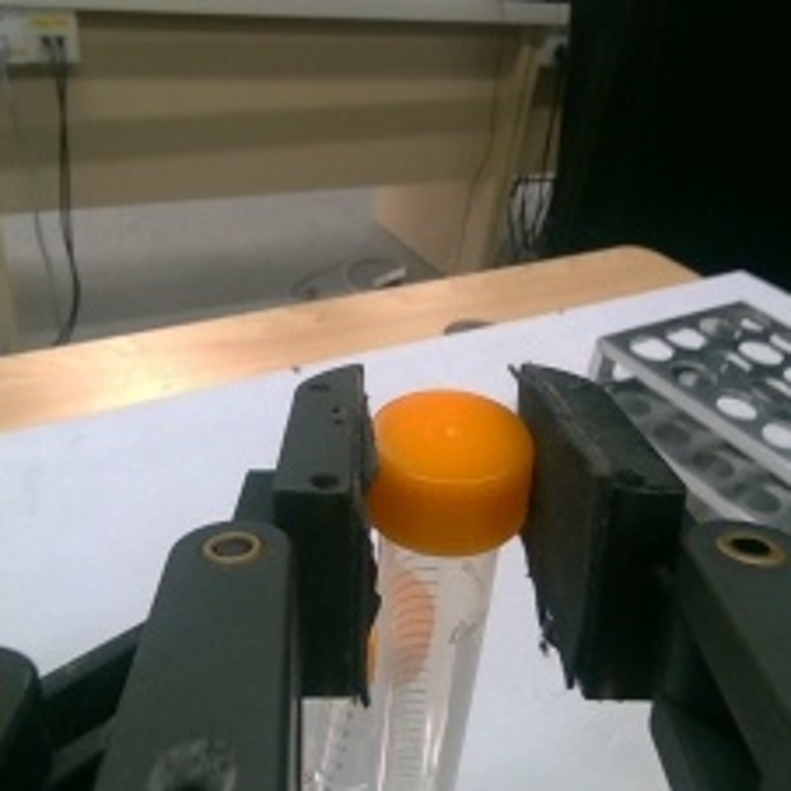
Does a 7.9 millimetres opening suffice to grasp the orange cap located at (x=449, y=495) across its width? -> No.
